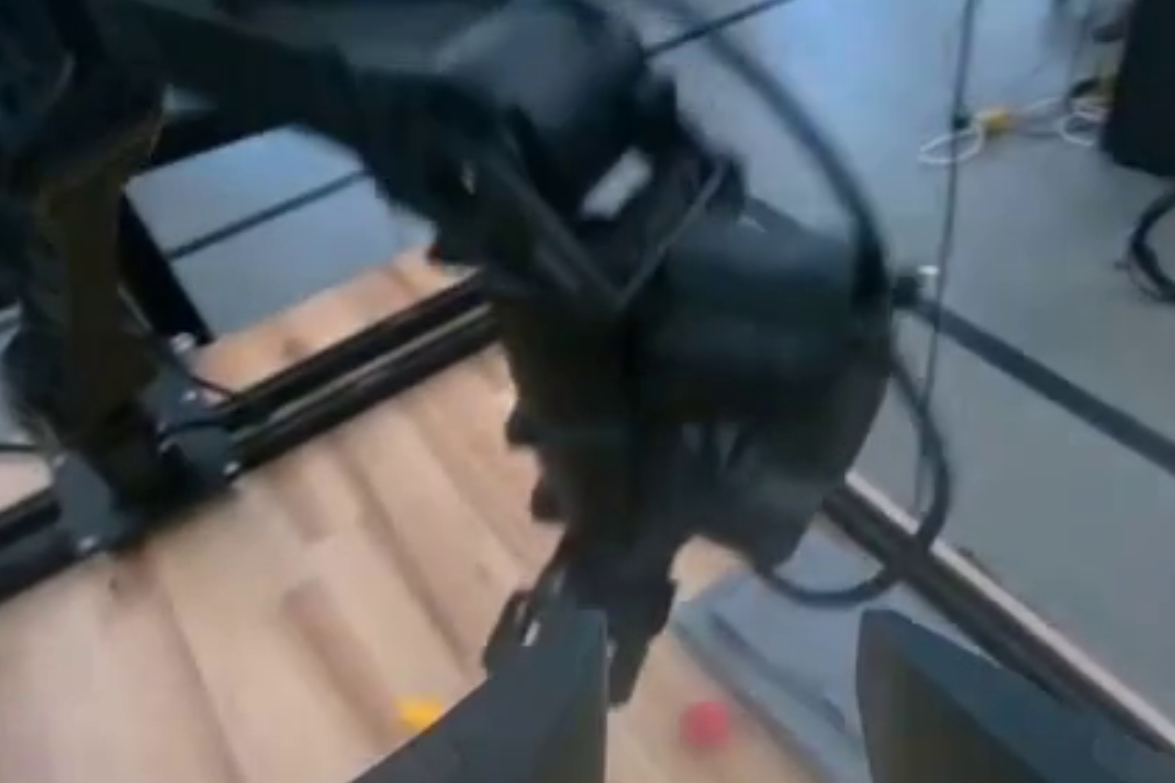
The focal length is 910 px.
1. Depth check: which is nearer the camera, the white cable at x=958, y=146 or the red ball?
The red ball
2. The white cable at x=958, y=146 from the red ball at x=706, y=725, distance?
2337 mm
